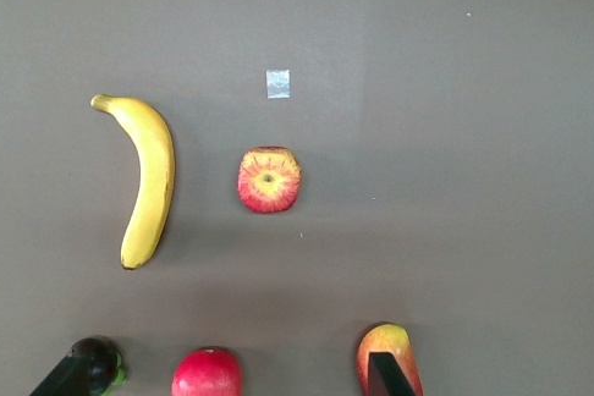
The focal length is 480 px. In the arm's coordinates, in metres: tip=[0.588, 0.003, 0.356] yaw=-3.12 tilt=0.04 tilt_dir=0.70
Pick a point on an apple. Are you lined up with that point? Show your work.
Apple: pixel (270, 171)
Where the gripper would land: (260, 214)
Offset right in the image ~ 0.011 m
Offset up in the image ~ 0.043 m
Image right, in the arm's axes = (cos(yaw), sin(yaw)) = (cos(-3.12), sin(-3.12)) = (-1.000, -0.022)
Image up, in the arm's axes = (-sin(yaw), cos(yaw)) = (0.022, -1.000)
Move = offset right * image right + offset up * image up = 0.011 * (-1.000, -0.022) + 0.043 * (0.022, -1.000) = (-0.010, -0.043) m
Goal = tip + move = (0.588, 0.003) + (-0.010, -0.043) = (0.578, -0.040) m
Length of the move = sqrt((-0.010)**2 + (-0.043)**2) = 0.044 m
Lined up (within 0.02 m)? 0.044 >= 0.02, so no
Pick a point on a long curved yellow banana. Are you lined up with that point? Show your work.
Long curved yellow banana: pixel (137, 116)
Where the gripper would land: (260, 214)
Offset right in the image ~ -0.126 m
Offset up in the image ~ 0.100 m
Image right, in the arm's axes = (cos(yaw), sin(yaw)) = (cos(-3.12), sin(-3.12)) = (-1.000, -0.022)
Image up, in the arm's axes = (-sin(yaw), cos(yaw)) = (0.022, -1.000)
Move = offset right * image right + offset up * image up = -0.126 * (-1.000, -0.022) + 0.100 * (0.022, -1.000) = (0.128, -0.097) m
Goal = tip + move = (0.588, 0.003) + (0.128, -0.097) = (0.716, -0.094) m
Length of the move = sqrt(0.128**2 + (-0.097)**2) = 0.161 m
Lined up (within 0.02 m)? 0.161 >= 0.02, so no
